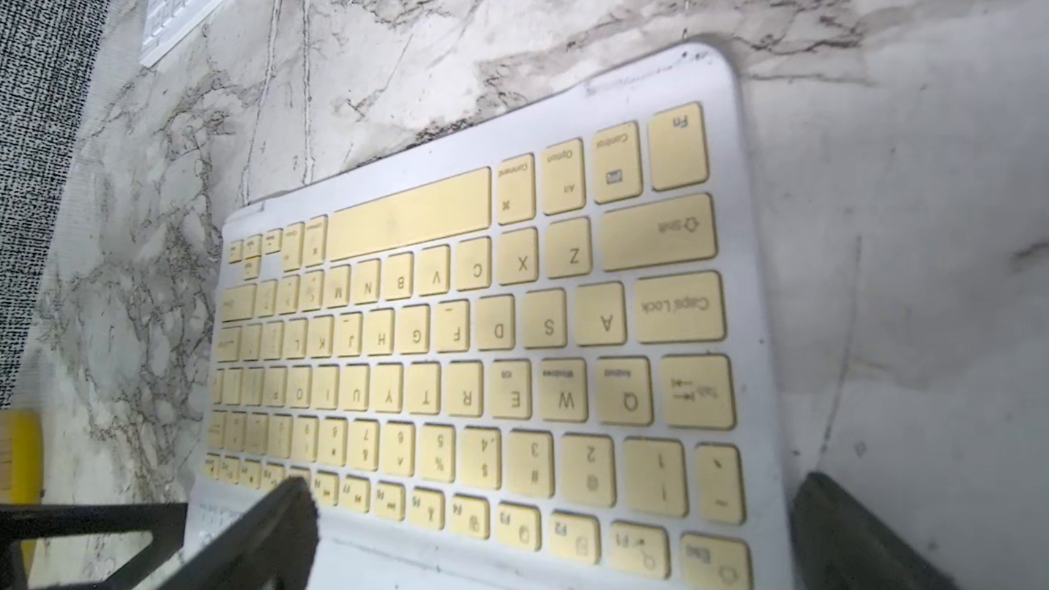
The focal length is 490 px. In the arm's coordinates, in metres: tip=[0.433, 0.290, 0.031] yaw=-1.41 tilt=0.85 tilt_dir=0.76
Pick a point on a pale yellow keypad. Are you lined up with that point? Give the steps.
Pale yellow keypad: pixel (678, 128)
Spot straight below the gripper: (614, 487)
Gap right in the image ~ 0.019 m
Gap up in the image ~ 0.079 m
Image right, in the arm's axes = (cos(yaw), sin(yaw)) = (cos(-1.41), sin(-1.41)) = (0.160, -0.987)
Image up, in the arm's axes = (-sin(yaw), cos(yaw)) = (0.987, 0.160)
Move = gap right * image right + gap up * image up = 0.019 * (0.160, -0.987) + 0.079 * (0.987, 0.160) = (0.081, -0.006) m
Goal = tip + move = (0.433, 0.290) + (0.081, -0.006) = (0.514, 0.284) m
Distance to move = sqrt(0.081**2 + (-0.006)**2) = 0.081 m
Lined up (within 0.02 m)? 0.081 >= 0.02, so no
